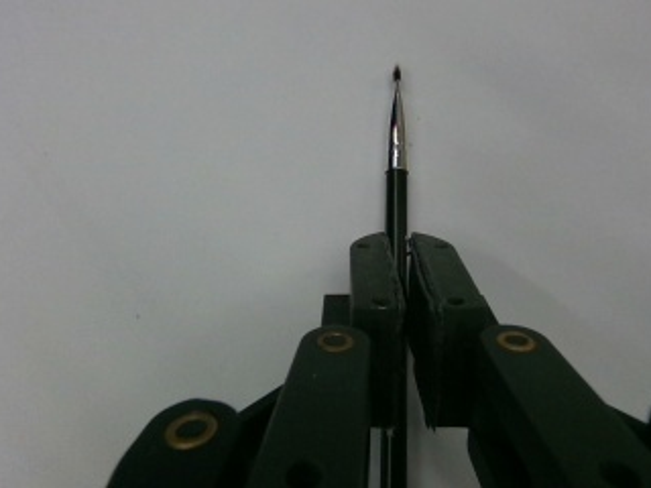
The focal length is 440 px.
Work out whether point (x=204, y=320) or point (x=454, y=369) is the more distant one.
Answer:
point (x=204, y=320)
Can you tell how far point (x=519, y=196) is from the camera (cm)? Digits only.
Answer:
11.7
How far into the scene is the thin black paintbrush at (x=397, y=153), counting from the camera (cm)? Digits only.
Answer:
12.4
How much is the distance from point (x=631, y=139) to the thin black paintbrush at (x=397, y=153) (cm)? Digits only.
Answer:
6.8
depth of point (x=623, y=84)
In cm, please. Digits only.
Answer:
12.6
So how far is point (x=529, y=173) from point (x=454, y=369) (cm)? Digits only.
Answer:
7.2
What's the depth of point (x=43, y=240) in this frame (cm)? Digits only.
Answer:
12.5
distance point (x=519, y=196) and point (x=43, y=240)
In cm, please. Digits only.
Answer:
13.0
